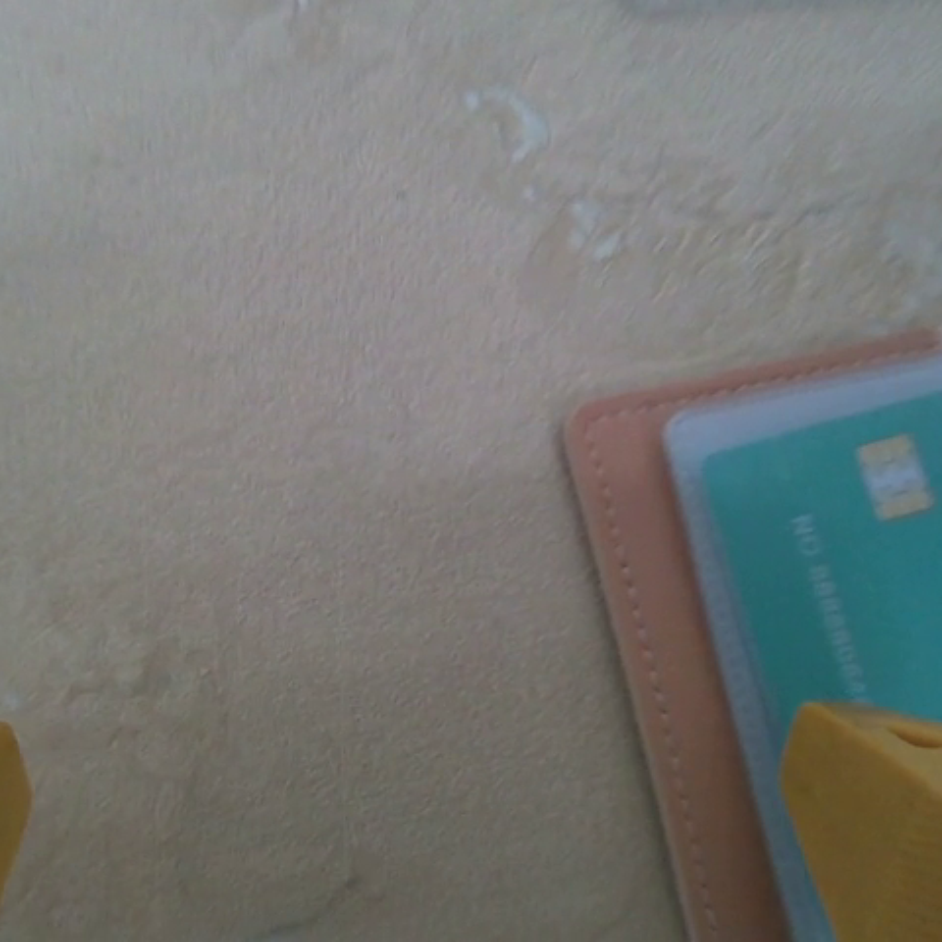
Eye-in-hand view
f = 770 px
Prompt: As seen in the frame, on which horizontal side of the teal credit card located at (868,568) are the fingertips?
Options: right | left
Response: left

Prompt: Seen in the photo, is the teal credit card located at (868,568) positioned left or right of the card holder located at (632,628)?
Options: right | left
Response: right

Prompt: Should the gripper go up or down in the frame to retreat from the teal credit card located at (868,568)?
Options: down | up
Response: down

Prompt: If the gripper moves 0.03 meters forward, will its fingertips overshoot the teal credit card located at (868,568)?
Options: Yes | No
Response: Yes

